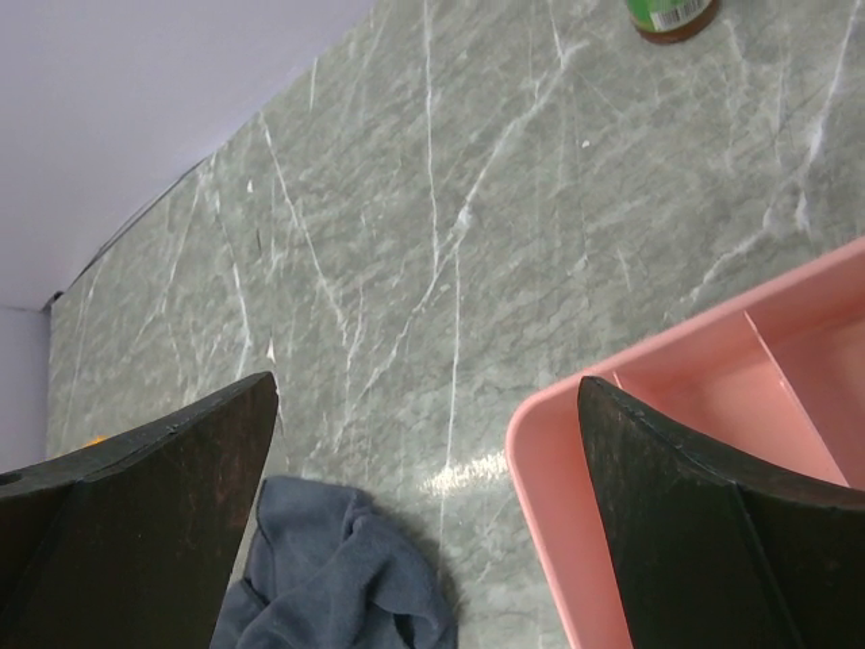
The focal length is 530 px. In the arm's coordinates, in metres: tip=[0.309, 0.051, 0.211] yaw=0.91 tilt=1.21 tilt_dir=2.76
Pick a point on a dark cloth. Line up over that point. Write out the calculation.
Dark cloth: at (334, 578)
Going straight down, the gripper lands at: (638, 421)
Error right in the image ≈ -0.202 m
Error up in the image ≈ -0.102 m
Image right, in the arm's axes = (cos(yaw), sin(yaw)) = (cos(0.91), sin(0.91)) = (0.614, 0.790)
Image up, in the arm's axes = (-sin(yaw), cos(yaw)) = (-0.790, 0.614)
Move = error right × image right + error up × image up = -0.202 × (0.614, 0.790) + (-0.102) × (-0.790, 0.614) = (-0.043, -0.222) m
New position = tip + move = (0.309, 0.051) + (-0.043, -0.222) = (0.266, -0.171) m
Distance to move = √((-0.043)² + (-0.222)²) = 0.226 m
Lined up before moving (within 0.02 m)? 0.226 ≥ 0.02, so no
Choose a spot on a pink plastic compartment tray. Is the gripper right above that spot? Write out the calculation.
Pink plastic compartment tray: at (761, 372)
Going straight down, the gripper lands at: (638, 421)
Error right in the image ≈ 0.066 m
Error up in the image ≈ 0.022 m
Image right, in the arm's axes = (cos(yaw), sin(yaw)) = (cos(0.91), sin(0.91)) = (0.614, 0.790)
Image up, in the arm's axes = (-sin(yaw), cos(yaw)) = (-0.790, 0.614)
Move = error right × image right + error up × image up = 0.066 × (0.614, 0.790) + 0.022 × (-0.790, 0.614) = (0.023, 0.066) m
New position = tip + move = (0.309, 0.051) + (0.023, 0.066) = (0.332, 0.117) m
Distance to move = √(0.023² + 0.066²) = 0.070 m
Lined up (within 0.02 m)? 0.070 ≥ 0.02, so no
